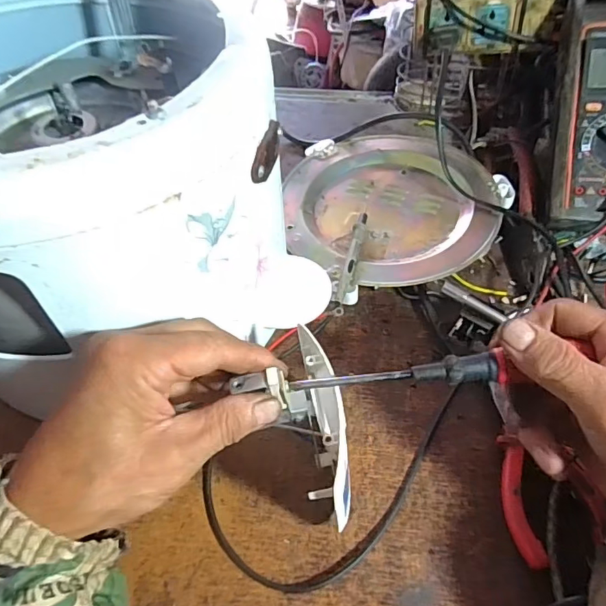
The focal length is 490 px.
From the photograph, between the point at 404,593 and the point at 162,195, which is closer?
the point at 162,195

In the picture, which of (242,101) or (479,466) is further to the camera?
(479,466)

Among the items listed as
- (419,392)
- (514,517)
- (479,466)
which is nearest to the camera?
(514,517)

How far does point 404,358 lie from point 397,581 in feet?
0.524

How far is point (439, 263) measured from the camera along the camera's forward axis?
1.365ft

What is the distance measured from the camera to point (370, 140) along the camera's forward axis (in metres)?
0.532

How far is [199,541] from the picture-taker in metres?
0.305

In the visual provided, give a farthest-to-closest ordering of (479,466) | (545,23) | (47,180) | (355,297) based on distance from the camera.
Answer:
1. (545,23)
2. (355,297)
3. (479,466)
4. (47,180)

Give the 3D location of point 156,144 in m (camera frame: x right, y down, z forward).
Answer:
(-0.064, -0.070, 0.226)

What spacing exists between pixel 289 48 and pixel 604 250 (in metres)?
2.015

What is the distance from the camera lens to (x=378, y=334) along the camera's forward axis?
40.2 cm

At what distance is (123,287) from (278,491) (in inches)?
6.49

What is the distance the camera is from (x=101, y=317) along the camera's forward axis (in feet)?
0.876

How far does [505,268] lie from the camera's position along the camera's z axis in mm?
438

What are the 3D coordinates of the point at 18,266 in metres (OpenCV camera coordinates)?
(-0.126, -0.016, 0.229)

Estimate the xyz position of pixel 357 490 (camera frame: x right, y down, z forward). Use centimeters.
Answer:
(3.7, 12.5, 32.1)

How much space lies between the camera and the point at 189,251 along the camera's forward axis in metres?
0.265

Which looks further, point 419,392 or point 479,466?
point 419,392

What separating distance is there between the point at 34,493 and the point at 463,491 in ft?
0.816

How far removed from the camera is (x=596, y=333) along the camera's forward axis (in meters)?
0.252

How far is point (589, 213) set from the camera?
421mm

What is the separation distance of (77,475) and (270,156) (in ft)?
0.638

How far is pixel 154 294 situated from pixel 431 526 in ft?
0.729
